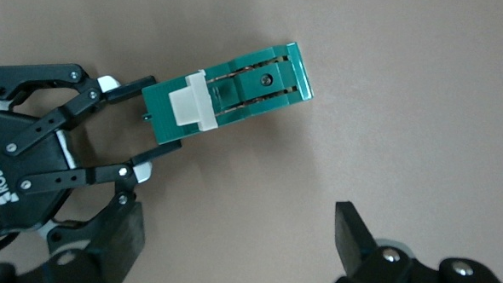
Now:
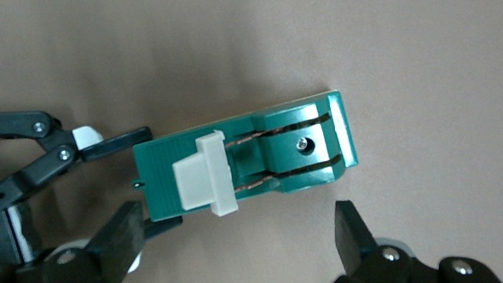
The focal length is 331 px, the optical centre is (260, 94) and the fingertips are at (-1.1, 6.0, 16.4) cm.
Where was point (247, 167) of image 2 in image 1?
[226, 100]
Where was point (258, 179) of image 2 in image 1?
[233, 107]
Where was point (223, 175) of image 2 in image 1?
[205, 101]
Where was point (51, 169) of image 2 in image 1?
[84, 105]
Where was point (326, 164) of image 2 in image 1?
[282, 93]
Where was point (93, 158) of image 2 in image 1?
[113, 99]
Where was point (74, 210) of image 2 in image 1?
[102, 145]
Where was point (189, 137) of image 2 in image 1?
[183, 79]
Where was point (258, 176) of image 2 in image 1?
[234, 106]
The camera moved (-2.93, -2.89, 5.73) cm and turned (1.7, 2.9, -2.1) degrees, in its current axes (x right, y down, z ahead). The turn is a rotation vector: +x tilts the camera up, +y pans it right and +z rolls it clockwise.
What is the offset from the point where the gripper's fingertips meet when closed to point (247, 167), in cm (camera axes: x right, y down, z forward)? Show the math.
Same point in image 1: (226, 100)
Lens distortion: small
Without the rotation = (226, 100) rotated by (-1.7, -2.9, 2.1) degrees = (209, 108)
Disparity in y = 108 - 167 = -59 px
Pixels from centre = 108 - 94 = 14 px
Depth = (focal length * move down - pixels from centre * move ahead) / disparity = (331 * (-2.89) - 14 * 5.73) / (-59) = (-956.59 - 80.22) / (-59) = -1036.81 / (-59) = 17.6 cm
Right of the camera = (x - centre x) * depth / focal length = (247 - 260) * 17.6 / 331 = -0.7 cm
Down from the camera = (y - centre y) * depth / focal length = (167 - 94) * 17.6 / 331 = 3.9 cm
Offset = (right, down, depth) - fingertips = (-0.7, 3.9, 17.6) - (-1.1, 6.0, 16.4) = (0.4, -2.1, 1.2) cm
Would closing now pinch that exact spot? no
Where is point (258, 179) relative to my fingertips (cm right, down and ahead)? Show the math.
Same point in image 1: (233, 107)
Lens distortion: small
Without the rotation = (233, 107) rotated by (-1.7, -2.9, 2.1) degrees = (215, 116)
Disparity in y = 116 - 179 = -63 px
Pixels from centre = 116 - 94 = 22 px
Depth = (focal length * move down - pixels from centre * move ahead) / disparity = (331 * (-2.89) - 22 * 5.73) / (-63) = (-956.59 - 126.06) / (-63) = -1082.65 / (-63) = 17.2 cm
Right of the camera = (x - centre x) * depth / focal length = (258 - 260) * 17.2 / 331 = -0.1 cm
Down from the camera = (y - centre y) * depth / focal length = (179 - 94) * 17.2 / 331 = 4.4 cm
Offset = (right, down, depth) - fingertips = (-0.1, 4.4, 17.2) - (-1.1, 6.0, 16.4) = (1.0, -1.6, 0.8) cm
Would closing now pinch that exact spot? maybe
